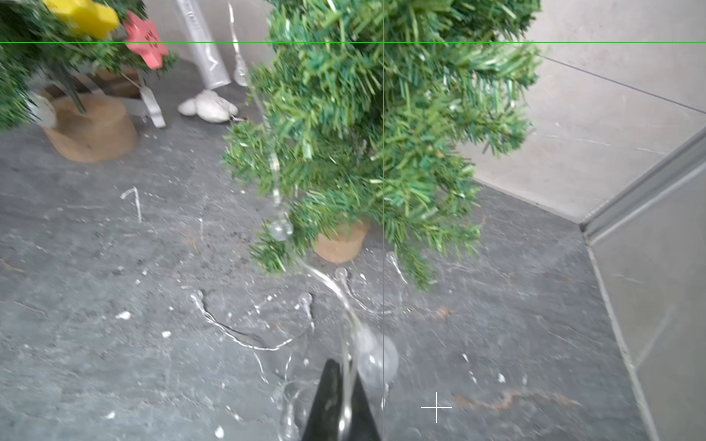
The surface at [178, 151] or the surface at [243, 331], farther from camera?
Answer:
surface at [178, 151]
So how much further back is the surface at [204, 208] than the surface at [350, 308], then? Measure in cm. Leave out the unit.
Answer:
5.8
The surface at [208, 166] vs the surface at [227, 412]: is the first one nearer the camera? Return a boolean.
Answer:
False
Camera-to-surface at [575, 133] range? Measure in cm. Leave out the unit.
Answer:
49.6
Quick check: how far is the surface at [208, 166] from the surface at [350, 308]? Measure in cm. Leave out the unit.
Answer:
32.7
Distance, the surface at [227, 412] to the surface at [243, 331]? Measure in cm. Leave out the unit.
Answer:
7.2
